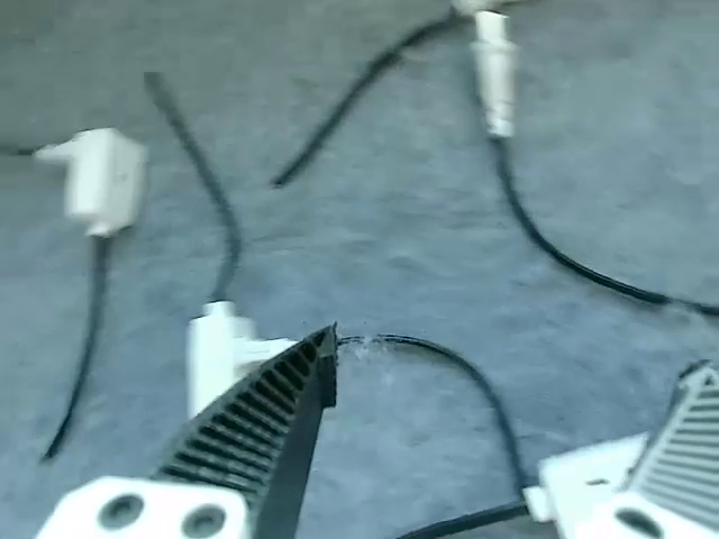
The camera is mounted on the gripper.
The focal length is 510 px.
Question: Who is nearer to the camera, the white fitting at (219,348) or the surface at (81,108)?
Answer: That's the white fitting at (219,348).

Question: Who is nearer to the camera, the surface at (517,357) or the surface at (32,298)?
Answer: That's the surface at (517,357).

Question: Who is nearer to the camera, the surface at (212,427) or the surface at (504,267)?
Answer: That's the surface at (212,427).

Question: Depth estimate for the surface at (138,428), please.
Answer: That's 26.0 centimetres.

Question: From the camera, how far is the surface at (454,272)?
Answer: About 23.2 centimetres.

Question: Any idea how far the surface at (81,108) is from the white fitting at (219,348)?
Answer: Just about 20.0 centimetres.

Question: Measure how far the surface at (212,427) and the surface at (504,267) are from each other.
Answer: They're about 16.5 centimetres apart.

